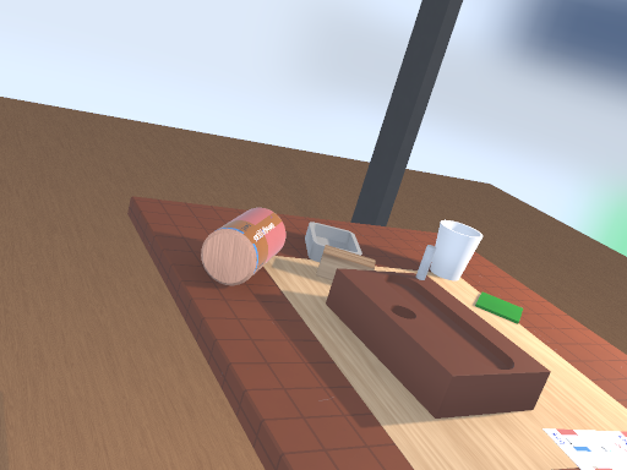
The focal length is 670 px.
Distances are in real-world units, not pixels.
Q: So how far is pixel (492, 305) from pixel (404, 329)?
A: 314 millimetres
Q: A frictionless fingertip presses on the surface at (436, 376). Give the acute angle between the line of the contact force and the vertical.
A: 90 degrees
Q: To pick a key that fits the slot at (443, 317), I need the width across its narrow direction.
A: 51 millimetres
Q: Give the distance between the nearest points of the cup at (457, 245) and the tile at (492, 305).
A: 42 millimetres
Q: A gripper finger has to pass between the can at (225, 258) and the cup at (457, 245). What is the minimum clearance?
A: 262 millimetres
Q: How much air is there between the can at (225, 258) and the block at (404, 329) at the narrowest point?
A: 81 millimetres
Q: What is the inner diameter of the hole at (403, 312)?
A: 29 millimetres
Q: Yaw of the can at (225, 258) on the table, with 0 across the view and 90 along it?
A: 75 degrees
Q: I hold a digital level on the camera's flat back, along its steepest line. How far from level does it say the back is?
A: 72 degrees
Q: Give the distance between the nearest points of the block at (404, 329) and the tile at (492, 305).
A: 115 millimetres
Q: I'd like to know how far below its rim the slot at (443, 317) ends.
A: 10 millimetres
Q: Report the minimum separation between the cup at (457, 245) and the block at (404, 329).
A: 148 millimetres
